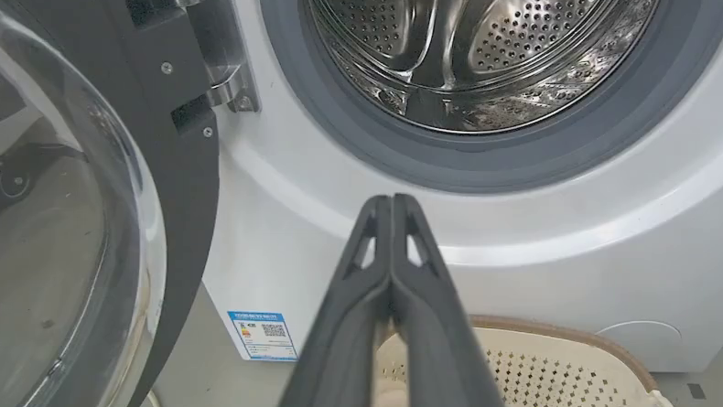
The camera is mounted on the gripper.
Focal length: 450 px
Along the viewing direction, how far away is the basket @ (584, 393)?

508 mm

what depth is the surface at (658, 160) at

377 mm

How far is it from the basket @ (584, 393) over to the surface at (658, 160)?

299 mm

